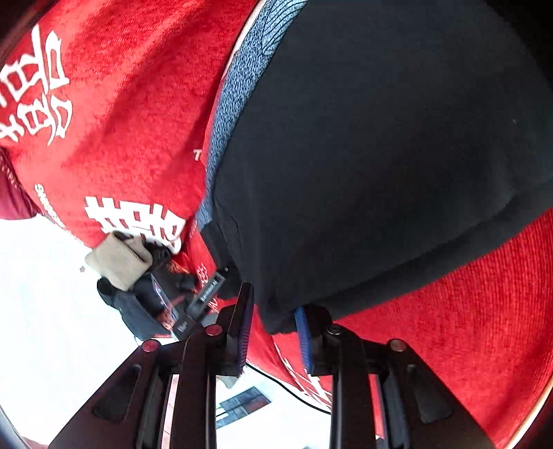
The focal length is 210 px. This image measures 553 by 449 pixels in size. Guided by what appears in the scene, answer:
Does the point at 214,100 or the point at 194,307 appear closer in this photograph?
the point at 214,100

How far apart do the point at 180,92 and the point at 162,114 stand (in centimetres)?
4.5

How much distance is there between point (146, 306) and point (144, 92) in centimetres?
77.4

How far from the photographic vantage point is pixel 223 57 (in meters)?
0.165

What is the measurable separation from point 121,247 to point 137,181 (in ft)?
1.331

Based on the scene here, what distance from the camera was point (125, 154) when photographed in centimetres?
27.7

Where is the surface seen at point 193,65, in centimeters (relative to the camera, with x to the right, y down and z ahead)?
(-8.5, -18.2, 16.2)

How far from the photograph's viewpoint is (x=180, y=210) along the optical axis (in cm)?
48.6

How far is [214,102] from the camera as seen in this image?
0.668 feet

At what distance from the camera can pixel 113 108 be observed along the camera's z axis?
0.572 feet

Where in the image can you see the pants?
[380,137]

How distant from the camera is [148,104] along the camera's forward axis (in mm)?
196

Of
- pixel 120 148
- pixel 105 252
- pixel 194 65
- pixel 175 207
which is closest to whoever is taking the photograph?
pixel 194 65

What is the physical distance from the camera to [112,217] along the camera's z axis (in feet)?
1.593

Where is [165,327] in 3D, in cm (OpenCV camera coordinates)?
(-43.5, 37.7, 73.2)

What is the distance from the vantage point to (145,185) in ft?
1.255

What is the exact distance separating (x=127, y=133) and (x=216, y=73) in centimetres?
16.0

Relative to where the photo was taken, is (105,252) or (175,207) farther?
(105,252)
